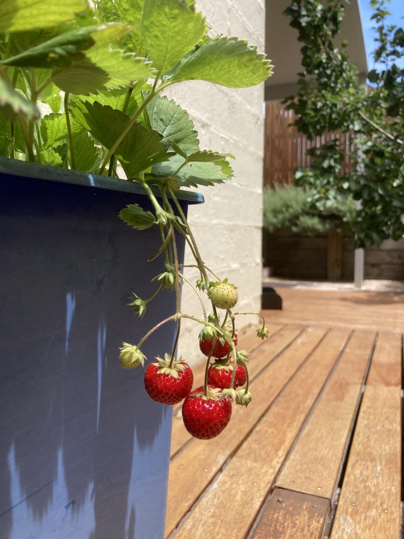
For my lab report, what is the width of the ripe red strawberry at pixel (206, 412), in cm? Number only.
3.3

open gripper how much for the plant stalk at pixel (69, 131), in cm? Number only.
0.3

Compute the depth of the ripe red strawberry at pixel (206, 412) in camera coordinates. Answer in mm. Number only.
468

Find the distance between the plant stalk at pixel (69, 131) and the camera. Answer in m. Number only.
0.466

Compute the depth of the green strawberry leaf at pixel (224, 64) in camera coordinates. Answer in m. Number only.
0.459

